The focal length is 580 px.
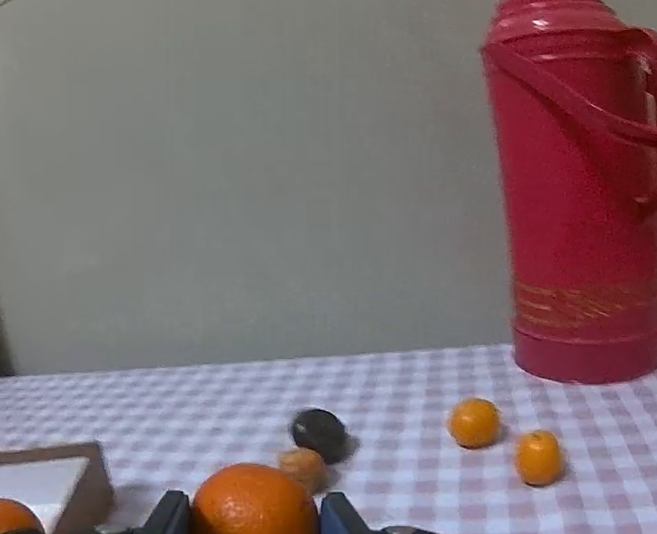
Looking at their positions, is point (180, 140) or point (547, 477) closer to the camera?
point (547, 477)

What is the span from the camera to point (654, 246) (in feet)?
1.410

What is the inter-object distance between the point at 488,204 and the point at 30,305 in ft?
1.940

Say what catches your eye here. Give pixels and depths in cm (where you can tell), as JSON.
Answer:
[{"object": "brownish fruit", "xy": [303, 465]}, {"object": "tall red thermos", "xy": [582, 180], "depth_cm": 41.7}]

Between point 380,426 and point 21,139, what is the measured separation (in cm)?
58.4

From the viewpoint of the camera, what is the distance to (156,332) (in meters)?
0.683

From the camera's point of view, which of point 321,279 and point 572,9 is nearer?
point 572,9

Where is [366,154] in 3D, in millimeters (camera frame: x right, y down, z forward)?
(40, -116, 594)

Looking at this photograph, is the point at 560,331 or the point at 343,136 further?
the point at 343,136

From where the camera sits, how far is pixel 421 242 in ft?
1.955

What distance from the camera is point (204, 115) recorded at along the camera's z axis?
0.624 metres

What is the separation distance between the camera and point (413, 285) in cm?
60.5

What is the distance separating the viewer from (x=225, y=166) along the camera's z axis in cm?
62.8

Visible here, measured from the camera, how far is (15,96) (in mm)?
673

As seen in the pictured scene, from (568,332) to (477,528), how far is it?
21.7 centimetres

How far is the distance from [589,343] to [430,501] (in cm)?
20.6

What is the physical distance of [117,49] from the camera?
632mm

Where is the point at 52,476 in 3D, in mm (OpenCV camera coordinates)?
(-185, 138, 344)
